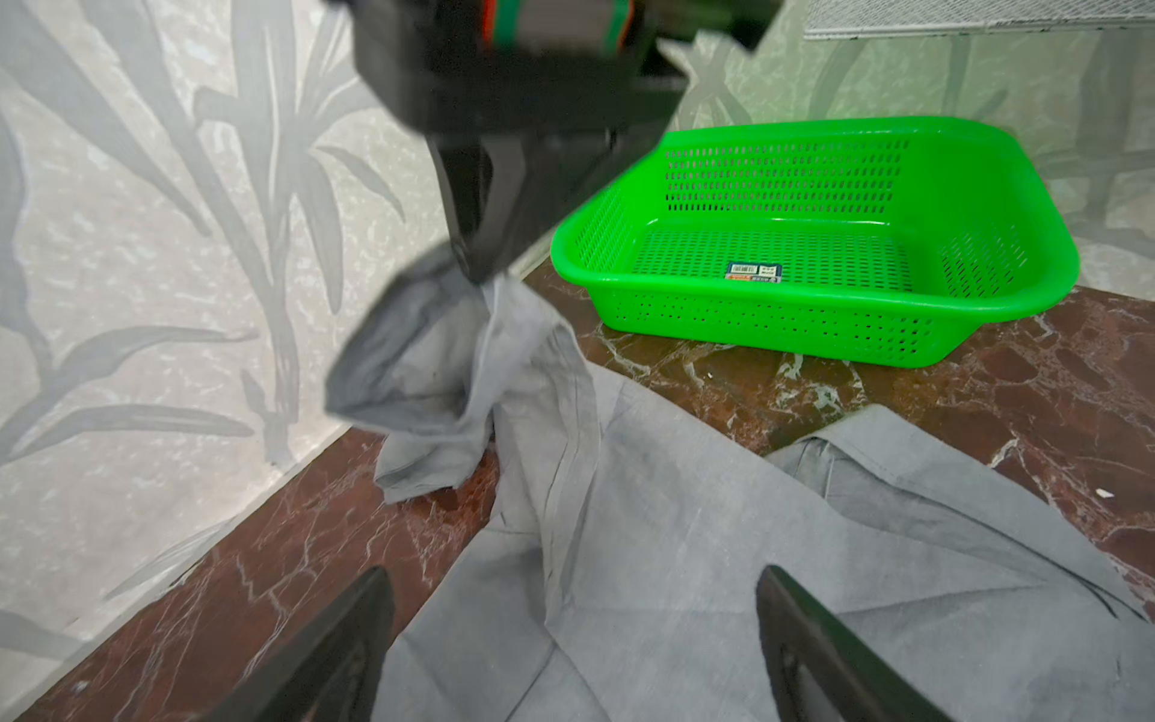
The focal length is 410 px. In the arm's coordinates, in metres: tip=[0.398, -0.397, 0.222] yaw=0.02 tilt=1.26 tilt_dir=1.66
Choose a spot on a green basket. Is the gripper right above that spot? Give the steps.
Green basket: pixel (813, 313)
Spot straight below the gripper: (651, 714)
Gap right in the image ≈ 0.161 m
Gap up in the image ≈ 0.211 m
Image right, in the arm's axes = (cos(yaw), sin(yaw)) = (cos(0.02), sin(0.02)) = (1.000, 0.020)
Image up, in the arm's axes = (-sin(yaw), cos(yaw)) = (-0.020, 1.000)
Move = gap right * image right + gap up * image up = 0.161 * (1.000, 0.020) + 0.211 * (-0.020, 1.000) = (0.157, 0.214) m
Target = tip + move = (0.398, -0.397) + (0.157, 0.214) = (0.555, -0.183) m
Length of the move = sqrt(0.157^2 + 0.214^2) = 0.265 m
Lined up (within 0.02 m)? 0.265 >= 0.02, so no
